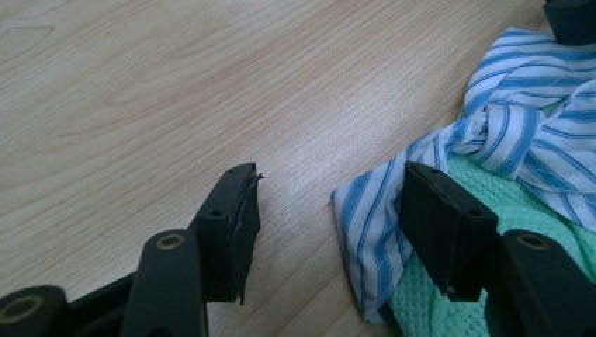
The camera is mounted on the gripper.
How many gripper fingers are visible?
Two

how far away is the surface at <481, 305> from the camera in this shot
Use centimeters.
8.0

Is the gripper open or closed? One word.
Open

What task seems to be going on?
Handling cloth on a table

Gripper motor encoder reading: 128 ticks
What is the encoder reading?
128 ticks

